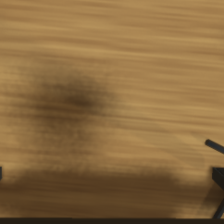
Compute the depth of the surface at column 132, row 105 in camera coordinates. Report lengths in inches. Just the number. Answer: 5
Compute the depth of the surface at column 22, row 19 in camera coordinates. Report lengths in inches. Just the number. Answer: 5
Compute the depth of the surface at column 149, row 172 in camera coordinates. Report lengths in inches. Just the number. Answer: 5
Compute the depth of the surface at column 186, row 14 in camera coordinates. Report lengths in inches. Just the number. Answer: 5
